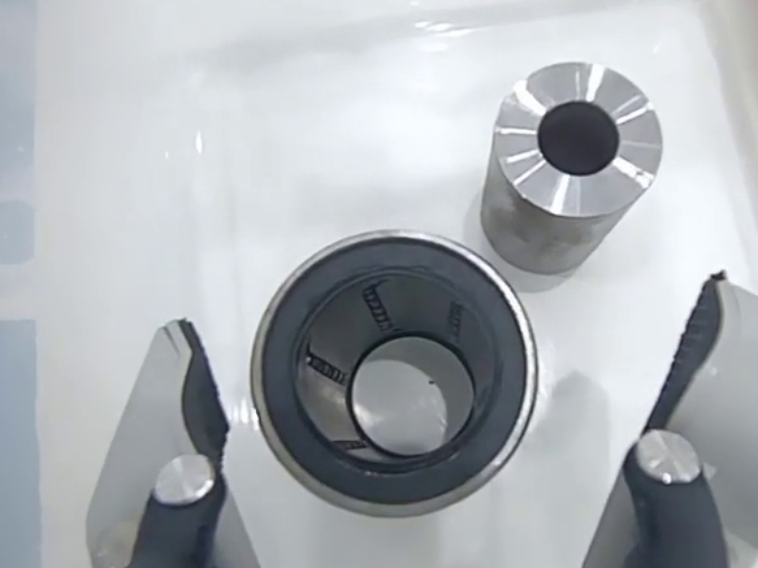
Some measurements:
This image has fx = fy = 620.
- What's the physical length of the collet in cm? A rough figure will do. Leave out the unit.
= 6
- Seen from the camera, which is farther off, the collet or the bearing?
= collet
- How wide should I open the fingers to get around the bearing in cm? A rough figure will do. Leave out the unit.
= 5
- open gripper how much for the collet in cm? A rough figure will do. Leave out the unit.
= 4
